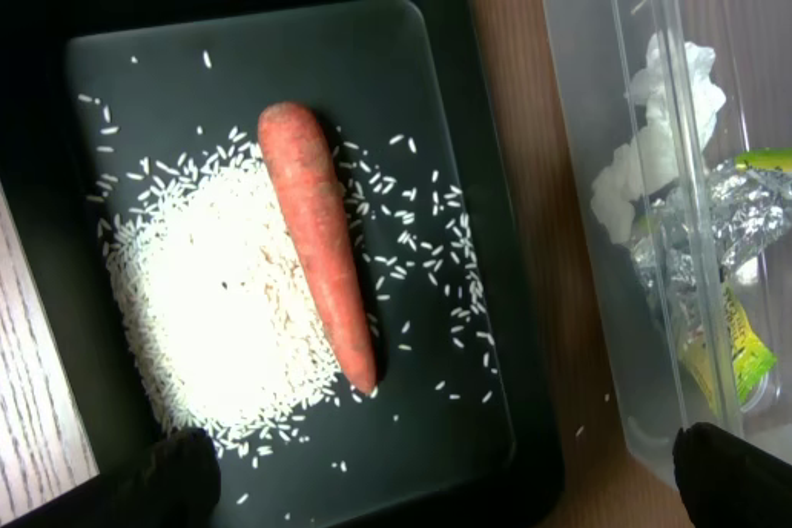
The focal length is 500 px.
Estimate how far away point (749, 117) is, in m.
0.29
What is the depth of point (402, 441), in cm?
25.9
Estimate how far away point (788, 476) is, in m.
0.07
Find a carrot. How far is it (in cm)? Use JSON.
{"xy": [290, 135], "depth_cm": 21.5}
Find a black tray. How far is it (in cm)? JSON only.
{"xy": [450, 482], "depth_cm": 26.7}
